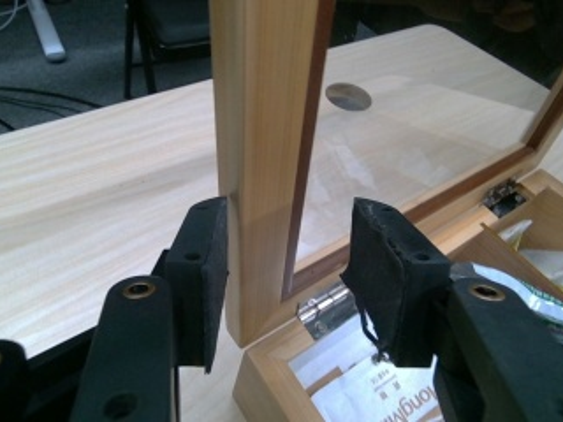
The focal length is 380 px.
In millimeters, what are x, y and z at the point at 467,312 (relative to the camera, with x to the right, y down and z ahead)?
(31, 17, 66)

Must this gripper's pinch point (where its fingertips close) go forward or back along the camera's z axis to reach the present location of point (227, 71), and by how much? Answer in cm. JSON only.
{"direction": "back", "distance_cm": 3.7}

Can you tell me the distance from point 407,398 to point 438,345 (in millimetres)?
99

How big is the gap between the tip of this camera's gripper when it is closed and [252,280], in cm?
1.8

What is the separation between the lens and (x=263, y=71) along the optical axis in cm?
7.4

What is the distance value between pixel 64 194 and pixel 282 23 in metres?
0.259

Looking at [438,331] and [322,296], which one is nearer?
[438,331]

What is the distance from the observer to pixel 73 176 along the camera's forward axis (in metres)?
0.284

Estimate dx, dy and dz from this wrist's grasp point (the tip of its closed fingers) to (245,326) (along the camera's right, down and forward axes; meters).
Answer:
(-0.016, 0.034, 0.024)

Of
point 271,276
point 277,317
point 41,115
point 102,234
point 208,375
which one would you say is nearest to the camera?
point 271,276

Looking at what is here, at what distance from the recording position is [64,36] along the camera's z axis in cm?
146.6

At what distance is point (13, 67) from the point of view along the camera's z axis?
1301 millimetres

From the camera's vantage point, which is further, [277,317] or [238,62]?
[277,317]

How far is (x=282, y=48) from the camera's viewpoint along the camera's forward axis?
0.240ft

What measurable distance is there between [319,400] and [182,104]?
29.2 centimetres

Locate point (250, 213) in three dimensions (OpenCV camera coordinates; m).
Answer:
(-0.008, 0.001, 0.094)

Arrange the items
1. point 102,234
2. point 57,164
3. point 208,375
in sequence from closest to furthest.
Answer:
point 208,375 → point 102,234 → point 57,164

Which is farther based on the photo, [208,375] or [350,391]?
[208,375]

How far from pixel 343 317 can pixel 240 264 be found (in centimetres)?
8.1

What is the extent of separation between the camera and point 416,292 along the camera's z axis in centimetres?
7.6

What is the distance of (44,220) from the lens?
0.840 feet

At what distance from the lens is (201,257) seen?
0.073m

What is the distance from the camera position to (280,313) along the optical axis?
0.508ft

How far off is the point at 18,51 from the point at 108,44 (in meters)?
0.322

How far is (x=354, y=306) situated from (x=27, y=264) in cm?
20.5

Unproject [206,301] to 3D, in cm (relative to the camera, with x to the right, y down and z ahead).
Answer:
(-1.5, 1.8, 7.4)

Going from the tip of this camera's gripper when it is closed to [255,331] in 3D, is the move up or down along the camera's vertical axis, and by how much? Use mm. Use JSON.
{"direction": "down", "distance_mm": 40}
